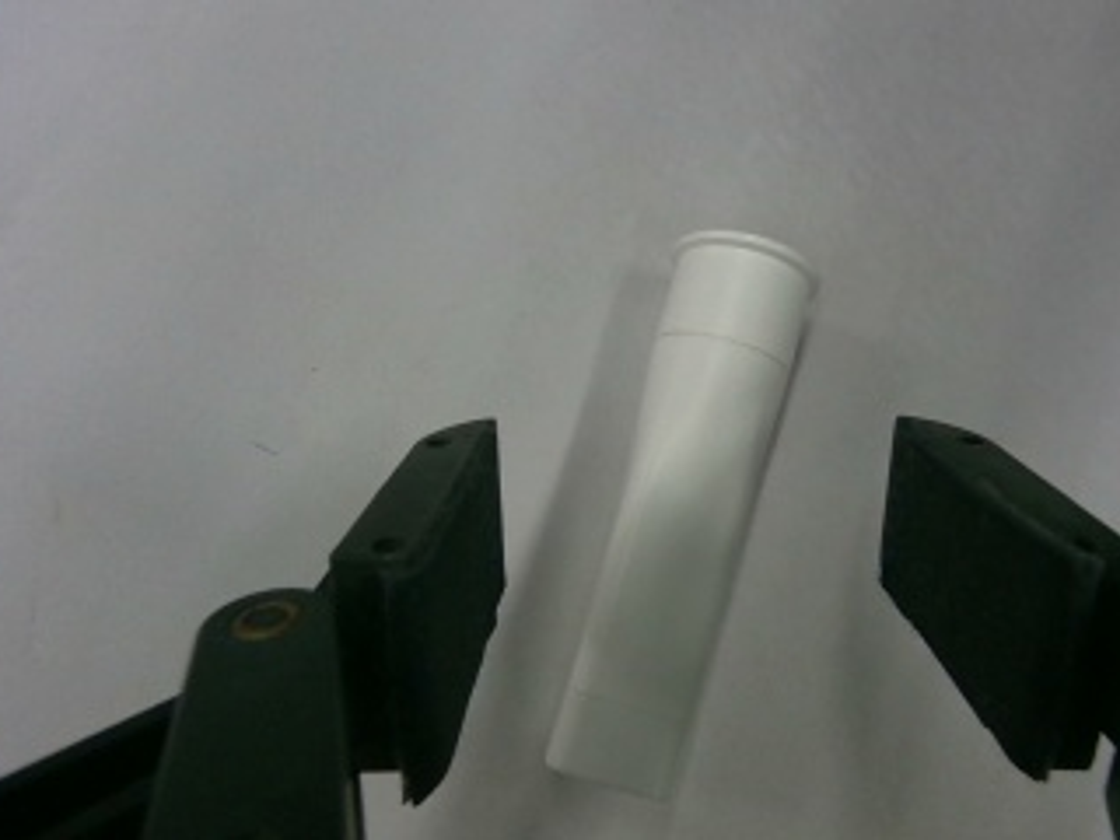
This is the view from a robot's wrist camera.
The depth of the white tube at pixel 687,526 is 118 millimeters.
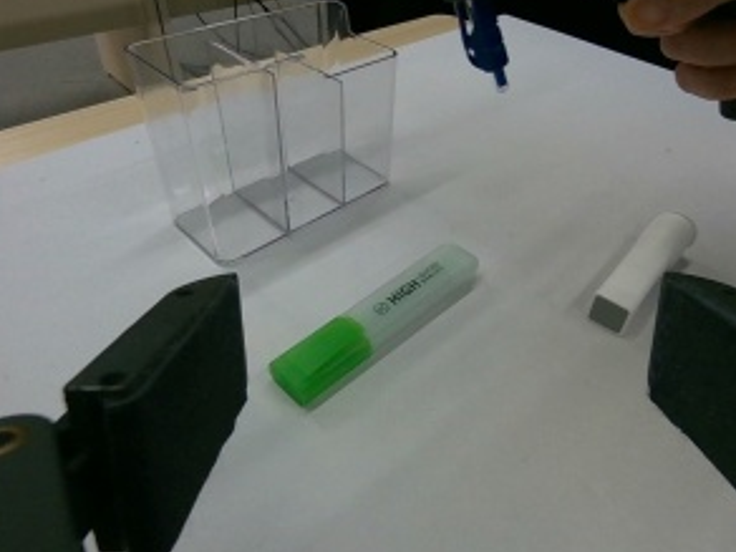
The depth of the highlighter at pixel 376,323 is 251 millimeters.
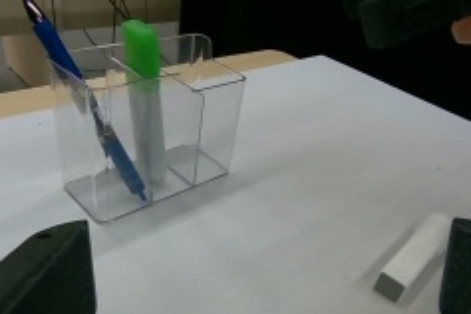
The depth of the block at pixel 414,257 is 289 millimeters.
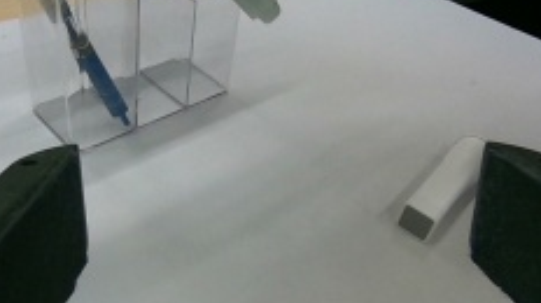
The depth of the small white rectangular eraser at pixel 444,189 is 288 millimeters.
